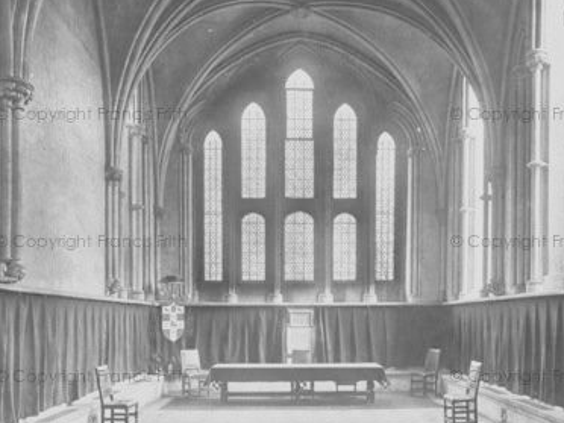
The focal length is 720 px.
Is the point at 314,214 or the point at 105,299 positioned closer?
the point at 105,299

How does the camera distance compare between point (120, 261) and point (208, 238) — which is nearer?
point (120, 261)

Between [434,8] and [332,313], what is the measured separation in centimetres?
936

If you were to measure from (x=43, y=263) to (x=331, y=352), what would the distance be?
1122 centimetres

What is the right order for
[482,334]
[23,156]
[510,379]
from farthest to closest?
[482,334] > [510,379] > [23,156]

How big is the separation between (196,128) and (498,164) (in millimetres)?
10537

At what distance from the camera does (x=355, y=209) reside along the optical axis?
22.3 metres

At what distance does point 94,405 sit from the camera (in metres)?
12.2

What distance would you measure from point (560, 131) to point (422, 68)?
8.08 metres

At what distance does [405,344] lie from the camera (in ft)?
69.1

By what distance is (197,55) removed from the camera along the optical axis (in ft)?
67.5

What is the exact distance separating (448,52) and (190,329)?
10.7m

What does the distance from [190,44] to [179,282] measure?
21.6 feet

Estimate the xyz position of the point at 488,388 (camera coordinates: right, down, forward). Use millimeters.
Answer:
(4090, 3512, 13842)

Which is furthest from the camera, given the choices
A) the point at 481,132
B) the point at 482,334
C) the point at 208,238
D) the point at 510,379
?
the point at 208,238

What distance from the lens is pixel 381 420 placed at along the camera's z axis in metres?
13.4

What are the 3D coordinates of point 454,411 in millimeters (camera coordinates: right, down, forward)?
(2853, 3326, 11650)

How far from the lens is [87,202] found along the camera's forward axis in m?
14.3

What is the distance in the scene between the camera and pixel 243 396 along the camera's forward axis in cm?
1729

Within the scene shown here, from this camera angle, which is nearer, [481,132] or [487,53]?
[487,53]

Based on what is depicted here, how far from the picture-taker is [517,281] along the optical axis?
13741mm

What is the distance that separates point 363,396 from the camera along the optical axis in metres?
17.6

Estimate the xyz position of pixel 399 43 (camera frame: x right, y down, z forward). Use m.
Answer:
(3.30, -4.71, 20.17)
